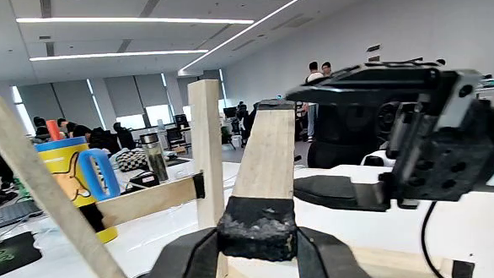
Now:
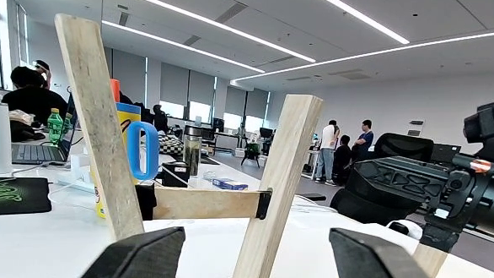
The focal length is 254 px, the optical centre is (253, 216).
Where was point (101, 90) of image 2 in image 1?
[20, 144]
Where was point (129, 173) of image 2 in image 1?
[69, 199]
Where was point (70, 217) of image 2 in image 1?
[62, 256]
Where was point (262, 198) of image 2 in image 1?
[196, 180]
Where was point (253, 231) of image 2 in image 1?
[202, 209]
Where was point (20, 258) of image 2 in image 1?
out of view
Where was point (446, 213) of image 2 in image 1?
moved
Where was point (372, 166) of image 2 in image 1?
moved
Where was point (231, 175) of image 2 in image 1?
hidden
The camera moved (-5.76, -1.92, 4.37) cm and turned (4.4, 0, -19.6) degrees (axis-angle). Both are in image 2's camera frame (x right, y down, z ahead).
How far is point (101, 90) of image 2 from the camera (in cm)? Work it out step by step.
In image 1: (20, 144)
Lens distortion: small
Without the rotation = (20, 144) rotated by (-4.4, 0, 19.6) degrees = (60, 93)
Parallax in x = 60 - 101 = -41 px
Pixels from centre = 60 - 253 = -193 px
Depth = (focal length * move right - pixels from centre * move ahead) / parallax = (254 * (-5.76) - (-193) * 4.37) / (-41) = (-1463.04 - (-843.41)) / (-41) = -619.63 / (-41) = 15.1 cm
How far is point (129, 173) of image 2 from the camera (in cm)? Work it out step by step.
In image 1: (69, 199)
Lens distortion: small
Without the rotation = (69, 199) rotated by (-4.4, 0, 19.6) degrees = (84, 158)
Parallax in x = 84 - 129 = -45 px
Pixels from centre = 84 - 253 = -169 px
Depth = (focal length * move right - pixels from centre * move ahead) / parallax = (254 * (-5.76) - (-169) * 4.37) / (-45) = (-1463.04 - (-738.53)) / (-45) = -724.51 / (-45) = 16.1 cm
